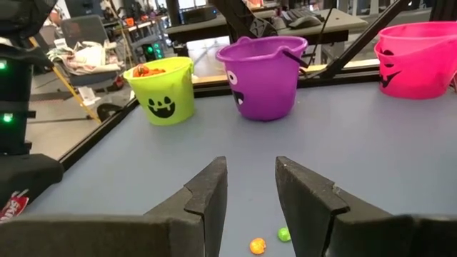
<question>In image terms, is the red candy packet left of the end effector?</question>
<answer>Yes</answer>
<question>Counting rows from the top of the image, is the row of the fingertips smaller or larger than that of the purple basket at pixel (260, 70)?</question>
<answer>Larger</answer>
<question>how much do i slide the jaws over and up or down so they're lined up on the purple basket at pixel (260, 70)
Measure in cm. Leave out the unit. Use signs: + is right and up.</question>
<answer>(3.9, 1.9)</answer>
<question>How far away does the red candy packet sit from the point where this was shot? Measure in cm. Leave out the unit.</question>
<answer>30.9</answer>
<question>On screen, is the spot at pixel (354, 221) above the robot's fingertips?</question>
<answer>No</answer>
